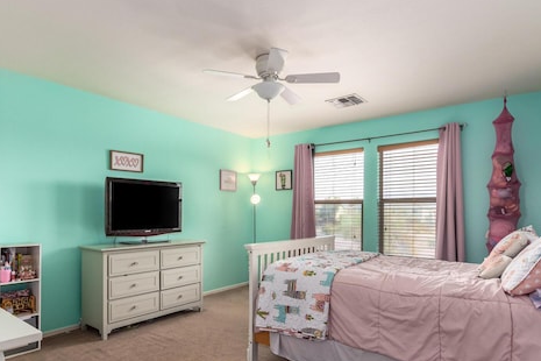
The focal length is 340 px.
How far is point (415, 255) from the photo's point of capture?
13.9ft

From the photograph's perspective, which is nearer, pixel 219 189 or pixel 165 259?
pixel 165 259

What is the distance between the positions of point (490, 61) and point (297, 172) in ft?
8.83

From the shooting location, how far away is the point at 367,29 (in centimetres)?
245

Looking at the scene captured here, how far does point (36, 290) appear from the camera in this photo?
2.88 metres

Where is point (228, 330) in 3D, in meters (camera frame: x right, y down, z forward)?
(-0.43, 1.51, 3.34)

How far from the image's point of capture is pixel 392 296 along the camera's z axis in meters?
2.08

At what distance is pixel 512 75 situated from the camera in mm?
3274

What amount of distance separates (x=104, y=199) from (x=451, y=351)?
334 centimetres

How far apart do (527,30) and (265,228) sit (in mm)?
4006

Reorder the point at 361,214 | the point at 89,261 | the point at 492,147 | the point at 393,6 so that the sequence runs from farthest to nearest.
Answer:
the point at 361,214, the point at 492,147, the point at 89,261, the point at 393,6

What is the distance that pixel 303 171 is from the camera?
5065 millimetres

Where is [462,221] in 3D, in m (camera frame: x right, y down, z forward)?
(2.10, 0.47, 3.89)

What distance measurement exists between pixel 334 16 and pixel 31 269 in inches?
125

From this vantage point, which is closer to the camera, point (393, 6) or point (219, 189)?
point (393, 6)

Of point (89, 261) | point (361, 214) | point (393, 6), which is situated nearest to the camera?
point (393, 6)

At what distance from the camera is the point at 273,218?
551 centimetres

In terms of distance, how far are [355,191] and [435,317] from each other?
293cm

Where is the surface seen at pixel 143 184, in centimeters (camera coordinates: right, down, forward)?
(-140, 5, 370)

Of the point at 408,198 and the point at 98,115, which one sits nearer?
the point at 98,115

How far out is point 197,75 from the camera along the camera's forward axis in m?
3.15

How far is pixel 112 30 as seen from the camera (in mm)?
2373

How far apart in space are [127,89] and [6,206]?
156 centimetres
